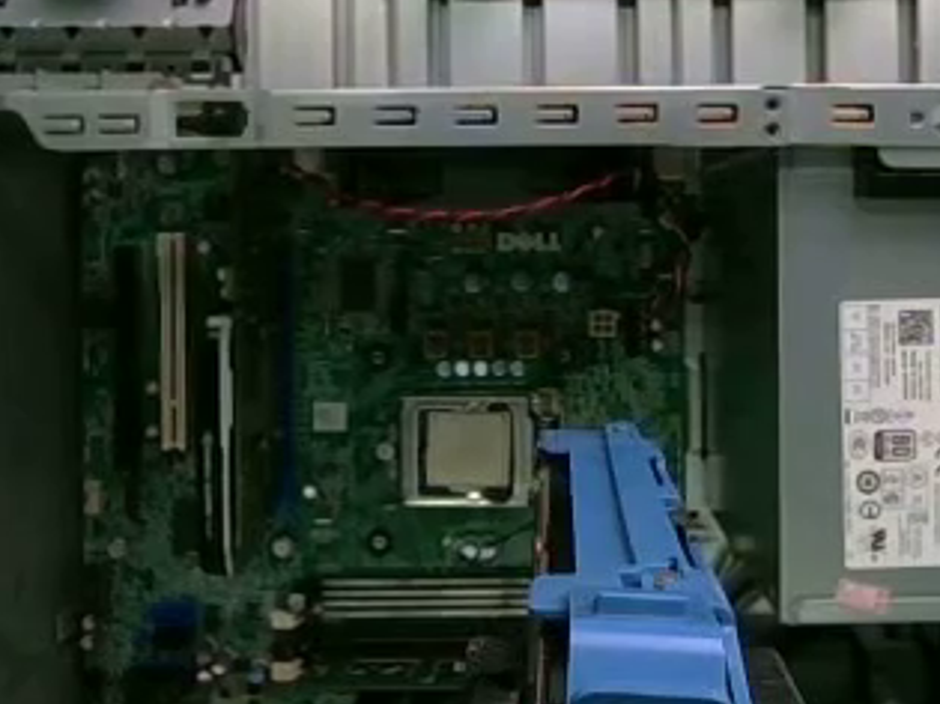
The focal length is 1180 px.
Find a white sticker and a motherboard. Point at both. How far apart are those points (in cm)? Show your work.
White sticker: at (911, 356), depth ≈ 34.0 cm
Motherboard: at (329, 365), depth ≈ 47.3 cm
Difference in the image plane ≈ 19.4 cm
Depth difference = 47.3 − 34.0 = 13.3 cm
Total distance = √(difference in the image plane² + depth difference²) = √(19.4² + 13.3²) = 23.5 cm
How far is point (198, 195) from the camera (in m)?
0.472
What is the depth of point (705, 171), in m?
0.473
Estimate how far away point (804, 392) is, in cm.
33.9
